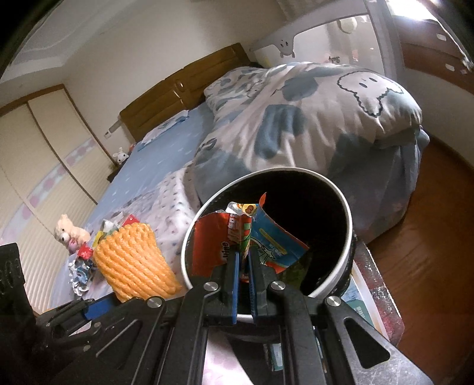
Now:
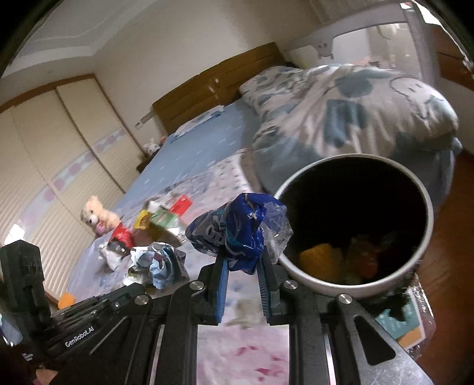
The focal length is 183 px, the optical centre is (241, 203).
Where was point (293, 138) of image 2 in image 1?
[227, 152]
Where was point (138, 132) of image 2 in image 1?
[107, 141]
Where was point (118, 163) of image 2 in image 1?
[89, 174]
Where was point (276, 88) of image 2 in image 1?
[236, 91]
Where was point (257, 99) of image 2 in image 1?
[215, 103]
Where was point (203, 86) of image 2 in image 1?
[168, 92]
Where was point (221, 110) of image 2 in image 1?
[185, 114]
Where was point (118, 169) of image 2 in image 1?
[90, 181]
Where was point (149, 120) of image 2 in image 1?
[117, 128]
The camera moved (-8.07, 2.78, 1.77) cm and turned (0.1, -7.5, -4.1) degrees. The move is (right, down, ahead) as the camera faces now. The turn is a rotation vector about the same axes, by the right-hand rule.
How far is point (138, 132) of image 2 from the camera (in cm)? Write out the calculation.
Same point in image 1: (107, 141)
Lens distortion: too large to triangulate
Depth: about 222.9 cm
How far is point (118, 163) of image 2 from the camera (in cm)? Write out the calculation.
Same point in image 1: (89, 174)
Lens distortion: too large to triangulate
Depth: about 191.3 cm
